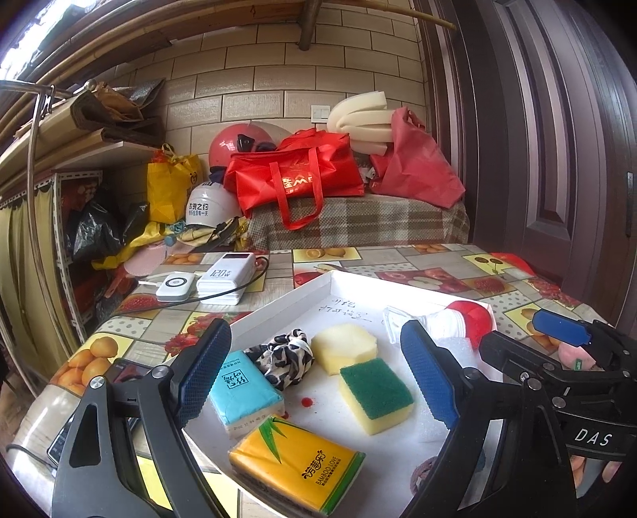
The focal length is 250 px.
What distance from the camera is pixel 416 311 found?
12.48 inches

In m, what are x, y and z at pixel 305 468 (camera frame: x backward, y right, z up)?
(-0.104, -0.006, -0.119)

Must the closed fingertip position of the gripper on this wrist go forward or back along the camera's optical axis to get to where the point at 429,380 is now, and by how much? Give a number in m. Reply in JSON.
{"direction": "back", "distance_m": 0.052}

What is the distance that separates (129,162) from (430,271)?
1139 mm

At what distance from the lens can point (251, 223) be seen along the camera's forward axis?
0.71 m

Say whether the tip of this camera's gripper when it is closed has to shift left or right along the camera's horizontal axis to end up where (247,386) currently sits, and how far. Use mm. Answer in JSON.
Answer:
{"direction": "left", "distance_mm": 53}

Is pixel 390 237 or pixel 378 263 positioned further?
pixel 390 237

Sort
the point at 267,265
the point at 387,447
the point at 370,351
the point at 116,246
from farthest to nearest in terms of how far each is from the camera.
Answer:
1. the point at 116,246
2. the point at 267,265
3. the point at 370,351
4. the point at 387,447

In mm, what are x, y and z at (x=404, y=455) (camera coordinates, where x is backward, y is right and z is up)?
(-128, 65, -141)

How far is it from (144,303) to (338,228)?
22.00 inches

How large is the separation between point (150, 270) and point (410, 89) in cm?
133.4

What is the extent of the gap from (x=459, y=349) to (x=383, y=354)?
0.09 m

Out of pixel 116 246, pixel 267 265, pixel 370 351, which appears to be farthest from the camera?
pixel 116 246

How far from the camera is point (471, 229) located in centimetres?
76.3

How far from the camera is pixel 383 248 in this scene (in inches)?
24.47

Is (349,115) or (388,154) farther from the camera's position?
(388,154)

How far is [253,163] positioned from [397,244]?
51.0cm

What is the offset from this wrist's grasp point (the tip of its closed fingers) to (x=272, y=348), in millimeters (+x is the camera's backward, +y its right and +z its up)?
(-85, -39, -46)

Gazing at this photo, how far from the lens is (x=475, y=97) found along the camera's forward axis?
601 millimetres

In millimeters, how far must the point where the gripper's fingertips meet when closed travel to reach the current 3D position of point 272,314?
162

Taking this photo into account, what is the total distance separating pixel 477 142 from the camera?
0.66m

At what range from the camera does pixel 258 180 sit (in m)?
0.66

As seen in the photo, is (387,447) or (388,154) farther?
(388,154)

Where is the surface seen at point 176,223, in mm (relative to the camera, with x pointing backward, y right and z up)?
(-767, -495, 131)

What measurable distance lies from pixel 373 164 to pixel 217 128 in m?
0.67

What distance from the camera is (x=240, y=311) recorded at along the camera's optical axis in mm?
342

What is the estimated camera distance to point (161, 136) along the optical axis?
32.28 inches
